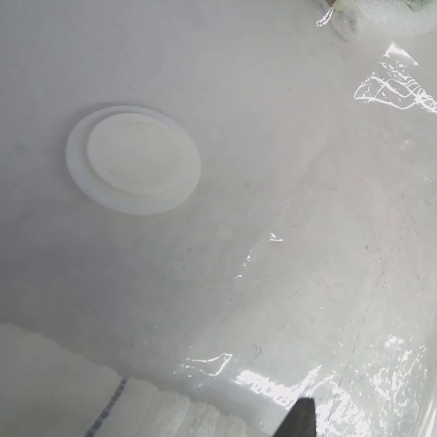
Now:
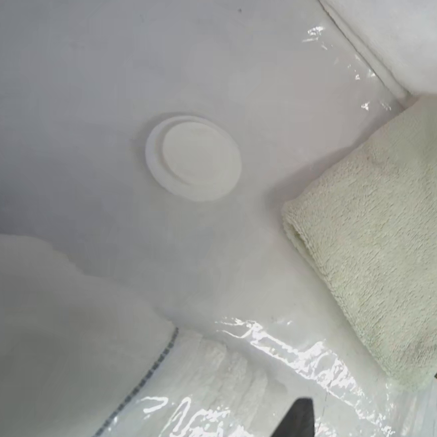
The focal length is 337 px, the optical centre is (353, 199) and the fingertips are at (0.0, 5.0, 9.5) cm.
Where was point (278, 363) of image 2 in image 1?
[264, 402]
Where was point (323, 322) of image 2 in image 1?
[318, 345]
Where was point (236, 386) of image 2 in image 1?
out of view
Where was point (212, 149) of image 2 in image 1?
[158, 146]
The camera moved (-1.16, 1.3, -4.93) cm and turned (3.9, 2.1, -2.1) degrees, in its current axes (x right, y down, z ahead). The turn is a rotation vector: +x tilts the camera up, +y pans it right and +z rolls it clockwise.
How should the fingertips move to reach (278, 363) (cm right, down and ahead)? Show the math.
In image 1: (264, 402)
Lens distortion: small
Corrected for the turn = (264, 402) rotated by (-3.9, -2.1, 2.1) degrees = (238, 433)
Disparity in y = 433 − 363 = 70 px
Pixels from centre = 433 − 199 = 234 px
Depth = (focal length × move down − pixels from centre × move ahead) / disparity = (337 × 1.3 − 234 × (-4.93)) / 70 = (438.1 − (-1153.62)) / 70 = 1591.72 / 70 = 22.7 cm
Right of the camera ≈ -5.1 cm
Down from the camera ≈ 10.4 cm
Offset = (right, down, depth) − fingertips = (-5.1, 10.4, 22.7) − (0.0, 5.0, 9.5) = (-5.1, 5.4, 13.2) cm
Between the fingers? no
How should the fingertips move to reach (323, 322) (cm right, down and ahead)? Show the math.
In image 1: (318, 345)
Lens distortion: small
Corrected for the turn = (318, 345) rotated by (-3.9, -2.1, 2.1) degrees = (298, 372)
Disparity in y = 372 − 322 = 50 px
Pixels from centre = 372 − 199 = 173 px
Depth = (focal length × move down − pixels from centre × move ahead) / disparity = (337 × 1.3 − 173 × (-4.93)) / 50 = (438.1 − (-852.89)) / 50 = 1290.99 / 50 = 25.8 cm
Right of the camera ≈ -2.4 cm
Down from the camera ≈ 8.8 cm
Offset = (right, down, depth) − fingertips = (-2.4, 8.8, 25.8) − (0.0, 5.0, 9.5) = (-2.4, 3.8, 16.3) cm
Between the fingers? no
